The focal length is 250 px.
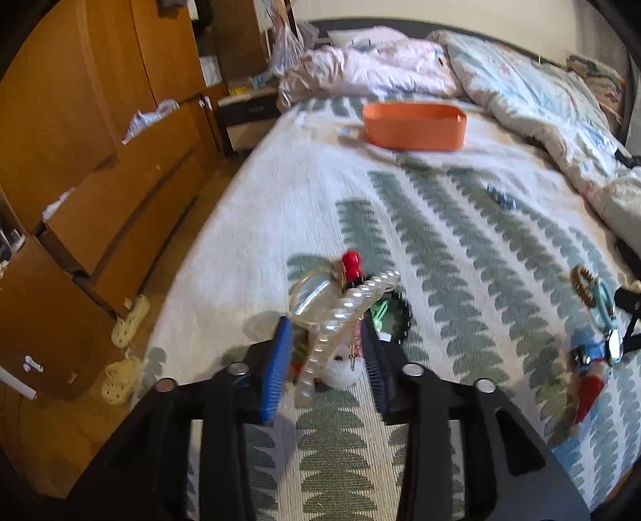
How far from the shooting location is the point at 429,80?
26.41 inches

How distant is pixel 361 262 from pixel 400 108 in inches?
16.26

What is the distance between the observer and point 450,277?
21.5 centimetres

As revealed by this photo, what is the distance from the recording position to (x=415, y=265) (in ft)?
0.765

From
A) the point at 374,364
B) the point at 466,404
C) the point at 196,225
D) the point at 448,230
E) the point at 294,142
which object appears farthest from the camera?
the point at 196,225

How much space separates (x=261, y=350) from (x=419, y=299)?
16.2 centimetres

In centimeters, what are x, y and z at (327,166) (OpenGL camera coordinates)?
(0.9, 14.9, -37.1)

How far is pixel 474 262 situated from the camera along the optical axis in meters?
0.219

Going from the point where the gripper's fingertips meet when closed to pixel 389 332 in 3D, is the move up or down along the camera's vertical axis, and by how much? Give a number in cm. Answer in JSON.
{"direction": "down", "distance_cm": 2.3}

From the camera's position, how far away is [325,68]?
686 mm

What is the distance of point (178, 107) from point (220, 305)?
3.400ft

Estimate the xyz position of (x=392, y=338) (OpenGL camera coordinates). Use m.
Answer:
(0.057, -0.061, -0.186)

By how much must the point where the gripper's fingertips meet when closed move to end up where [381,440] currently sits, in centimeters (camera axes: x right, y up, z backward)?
(4.0, -8.5, 0.0)

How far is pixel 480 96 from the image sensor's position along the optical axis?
1.903 ft

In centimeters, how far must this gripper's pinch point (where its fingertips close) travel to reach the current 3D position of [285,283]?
10.4

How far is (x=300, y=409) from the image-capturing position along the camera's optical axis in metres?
0.151

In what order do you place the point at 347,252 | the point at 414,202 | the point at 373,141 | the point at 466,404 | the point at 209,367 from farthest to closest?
the point at 373,141, the point at 414,202, the point at 347,252, the point at 209,367, the point at 466,404

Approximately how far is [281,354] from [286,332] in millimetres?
14

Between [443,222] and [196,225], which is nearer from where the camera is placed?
[443,222]

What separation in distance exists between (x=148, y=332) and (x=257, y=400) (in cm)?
90.4

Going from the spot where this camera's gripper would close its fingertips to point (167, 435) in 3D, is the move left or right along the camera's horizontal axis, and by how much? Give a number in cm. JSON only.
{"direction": "left", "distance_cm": 4.3}

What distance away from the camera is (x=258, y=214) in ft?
1.024

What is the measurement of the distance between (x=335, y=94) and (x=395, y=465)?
95.1 cm

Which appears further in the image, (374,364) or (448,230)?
(448,230)

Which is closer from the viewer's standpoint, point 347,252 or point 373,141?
point 347,252

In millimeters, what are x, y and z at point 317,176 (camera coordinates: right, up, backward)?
(-6, 125, -352)

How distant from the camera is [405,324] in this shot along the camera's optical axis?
0.191 m
